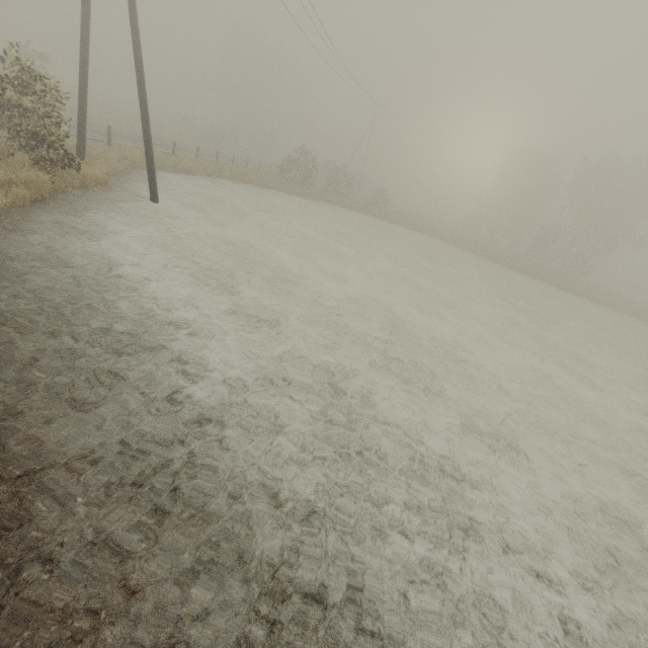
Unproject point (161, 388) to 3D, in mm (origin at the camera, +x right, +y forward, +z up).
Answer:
(-2218, 4422, -877)

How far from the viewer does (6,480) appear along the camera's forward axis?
113 inches

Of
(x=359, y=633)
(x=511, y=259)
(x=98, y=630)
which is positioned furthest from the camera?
(x=511, y=259)

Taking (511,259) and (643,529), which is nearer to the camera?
(643,529)

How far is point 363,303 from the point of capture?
1051cm

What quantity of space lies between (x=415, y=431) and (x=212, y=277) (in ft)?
19.5

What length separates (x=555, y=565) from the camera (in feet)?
13.7

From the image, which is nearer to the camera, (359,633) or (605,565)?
(359,633)

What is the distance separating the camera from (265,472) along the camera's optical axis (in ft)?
12.6

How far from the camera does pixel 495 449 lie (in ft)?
19.7

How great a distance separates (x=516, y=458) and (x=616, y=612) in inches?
90.9

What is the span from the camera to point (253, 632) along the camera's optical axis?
2.56 metres

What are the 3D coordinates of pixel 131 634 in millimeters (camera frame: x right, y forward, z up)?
(-1379, 2316, -2219)

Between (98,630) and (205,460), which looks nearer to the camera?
(98,630)

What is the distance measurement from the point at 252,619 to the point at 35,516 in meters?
1.99

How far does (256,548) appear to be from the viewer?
309cm

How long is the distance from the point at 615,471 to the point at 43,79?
17225 mm

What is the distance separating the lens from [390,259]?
18.1 m

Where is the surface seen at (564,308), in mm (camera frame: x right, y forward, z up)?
(17024, 22938, 1111)

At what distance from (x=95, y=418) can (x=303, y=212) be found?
68.2ft

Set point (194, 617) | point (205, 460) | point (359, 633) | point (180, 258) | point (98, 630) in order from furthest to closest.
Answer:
point (180, 258)
point (205, 460)
point (359, 633)
point (194, 617)
point (98, 630)

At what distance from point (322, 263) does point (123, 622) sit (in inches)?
456
